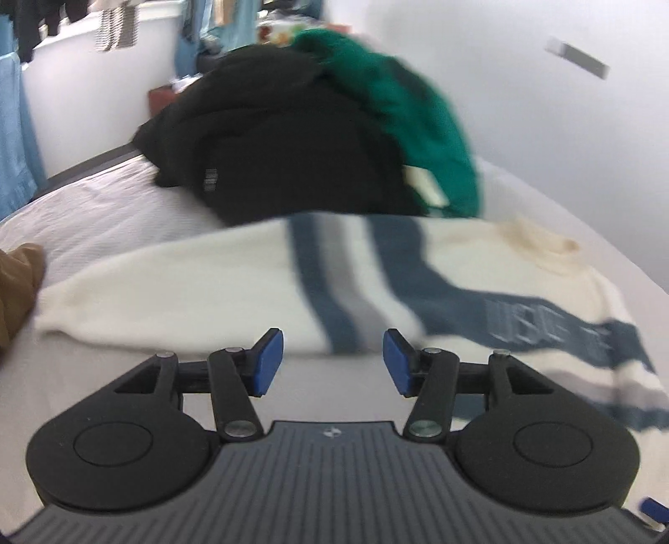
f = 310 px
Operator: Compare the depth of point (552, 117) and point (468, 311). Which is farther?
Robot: point (552, 117)
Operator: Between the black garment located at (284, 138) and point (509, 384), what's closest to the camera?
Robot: point (509, 384)
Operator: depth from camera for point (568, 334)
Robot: 0.320 m
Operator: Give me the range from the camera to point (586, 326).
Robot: 0.340 m
